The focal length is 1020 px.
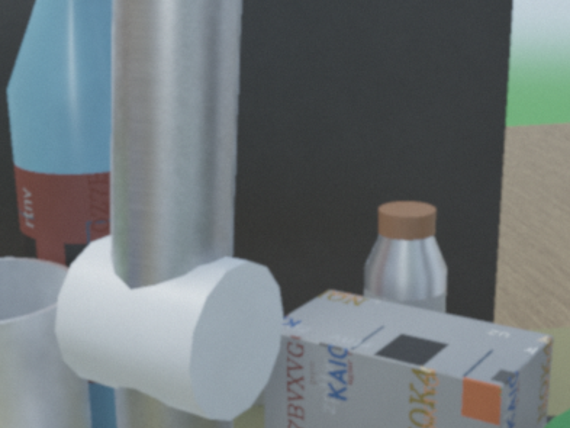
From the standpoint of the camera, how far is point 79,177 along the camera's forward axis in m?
0.48

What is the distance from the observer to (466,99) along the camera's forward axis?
2.834 feet

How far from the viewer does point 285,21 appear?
819 millimetres

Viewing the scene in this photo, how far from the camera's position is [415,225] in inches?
21.57

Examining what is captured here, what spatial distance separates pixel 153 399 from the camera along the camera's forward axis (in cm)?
38.5

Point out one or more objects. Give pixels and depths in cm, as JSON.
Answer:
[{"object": "box", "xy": [409, 406], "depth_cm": 45.7}]

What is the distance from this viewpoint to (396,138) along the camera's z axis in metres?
0.86
